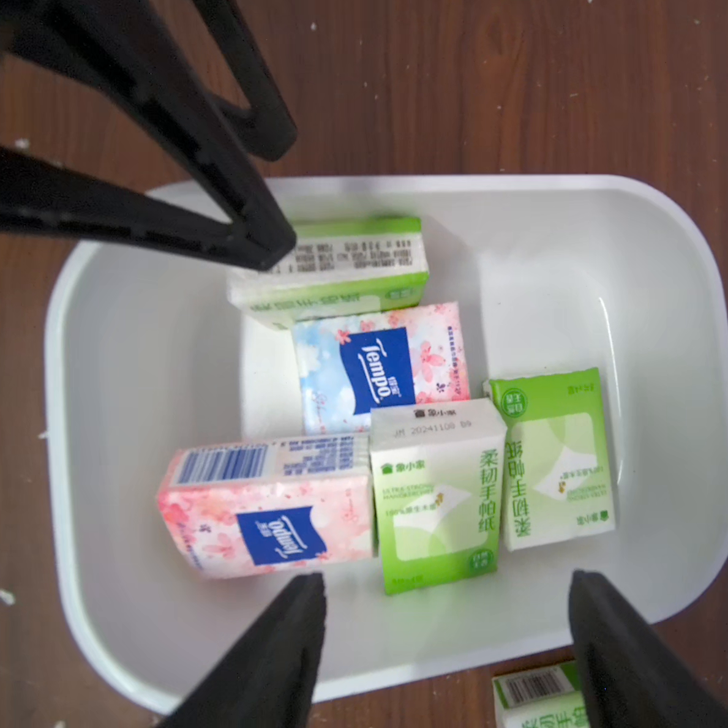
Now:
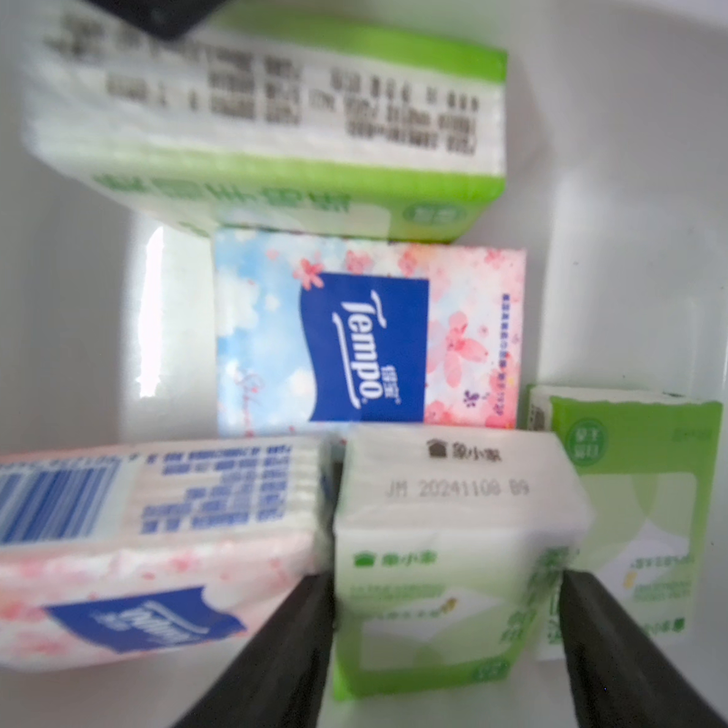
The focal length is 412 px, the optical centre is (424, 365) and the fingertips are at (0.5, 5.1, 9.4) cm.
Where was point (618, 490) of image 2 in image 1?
[540, 429]
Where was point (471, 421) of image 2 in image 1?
[443, 399]
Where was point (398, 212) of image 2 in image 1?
[383, 296]
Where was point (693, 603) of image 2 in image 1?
[610, 499]
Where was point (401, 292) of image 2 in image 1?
[392, 336]
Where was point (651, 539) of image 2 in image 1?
[569, 458]
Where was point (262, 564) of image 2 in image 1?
[342, 494]
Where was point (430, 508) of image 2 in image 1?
[417, 438]
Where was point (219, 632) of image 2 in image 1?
[312, 550]
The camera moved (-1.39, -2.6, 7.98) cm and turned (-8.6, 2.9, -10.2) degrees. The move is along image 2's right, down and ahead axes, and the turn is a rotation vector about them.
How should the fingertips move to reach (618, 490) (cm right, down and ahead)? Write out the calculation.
In image 1: (540, 429)
Lens distortion: small
Without the rotation = (540, 429) rotated by (8.6, -2.9, 10.2) degrees = (509, 384)
Parallax in x = 509 − 618 = -109 px
Pixels from centre = 509 − 424 = 85 px
Depth = (focal length × move right − pixels from centre × move ahead) ÷ parallax = (412 × (-1.39) − 85 × 7.98) ÷ (-109) = (-572.68 − 678.3) ÷ (-109) = -1250.98 ÷ (-109) = 11.5 cm
Right of the camera ≈ 5.4 cm
Down from the camera ≈ 3.2 cm
Offset = (right, down, depth) − fingertips = (5.4, 3.2, 11.5) − (0.5, 5.1, 9.4) = (4.9, -1.9, 2.1) cm
If I closed now, would that point be between the fingertips? no
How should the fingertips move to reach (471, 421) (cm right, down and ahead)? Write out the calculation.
In image 1: (443, 399)
Lens distortion: small
Without the rotation = (443, 399) rotated by (8.6, -2.9, 10.2) degrees = (421, 338)
Parallax in y = 338 − 421 = -83 px
Pixels from centre = 338 − 365 = -27 px
Depth = (focal length × move down − pixels from centre × move ahead) ÷ parallax = (412 × (-2.6) − (-27) × 7.98) ÷ (-83) = (-1071.2 − (-215.46)) ÷ (-83) = -855.74 ÷ (-83) = 10.3 cm
Right of the camera = (x − centre x) × depth ÷ focal length = (471 − 424) × 10.3 ÷ 412 = 1.2 cm
Down from the camera = (y − centre y) × depth ÷ focal length = (421 − 365) × 10.3 ÷ 412 = 1.4 cm
Offset = (right, down, depth) − fingertips = (1.2, 1.4, 10.3) − (0.5, 5.1, 9.4) = (0.7, -3.7, 0.9) cm
If I closed now, would that point be between the fingertips? no
